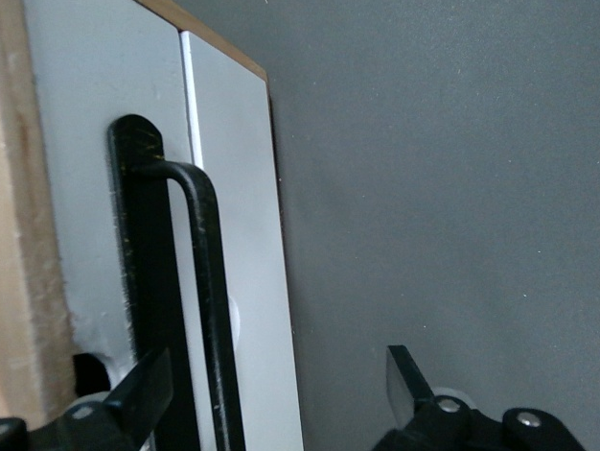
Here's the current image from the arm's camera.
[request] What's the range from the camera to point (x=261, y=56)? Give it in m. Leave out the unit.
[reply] 0.303
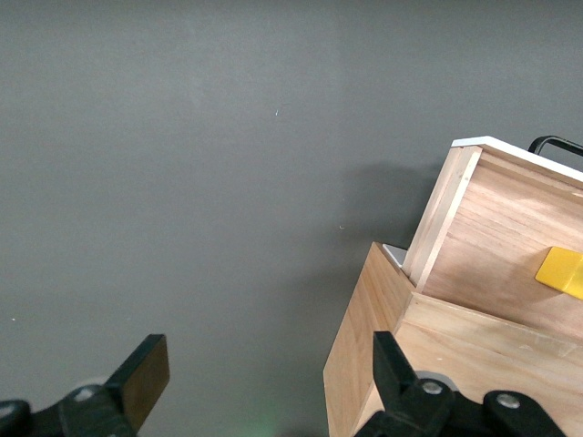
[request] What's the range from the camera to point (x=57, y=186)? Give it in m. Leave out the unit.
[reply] 0.563
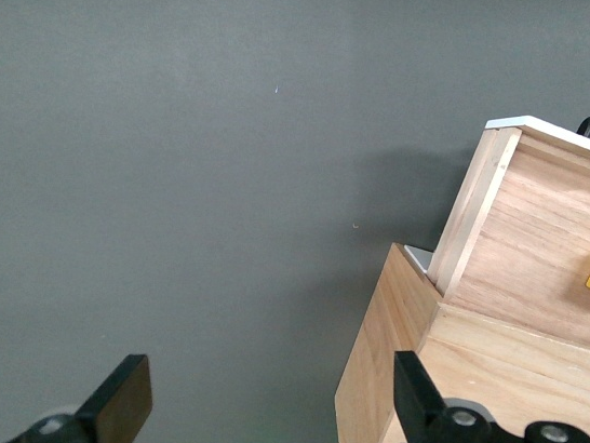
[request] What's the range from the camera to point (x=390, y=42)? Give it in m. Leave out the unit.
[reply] 0.511
